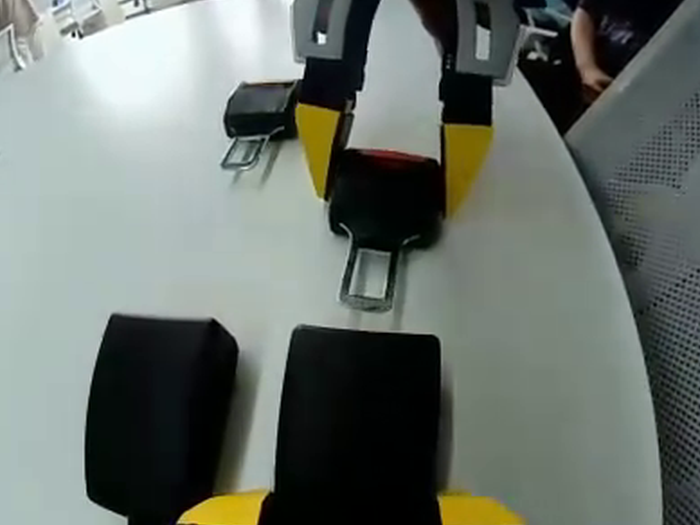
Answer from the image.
(1) Give me the depth of the point at (222, 515).
Solution: 7.7 centimeters.
(2) Give me the depth of the point at (333, 297).
Solution: 15.4 centimeters.
(3) Give me the depth of the point at (598, 146).
Solution: 21.6 centimeters.
(4) Give me the depth of the point at (209, 275).
Solution: 16.1 centimeters.
(5) Give me the depth of the point at (574, 288).
Solution: 15.6 centimeters.
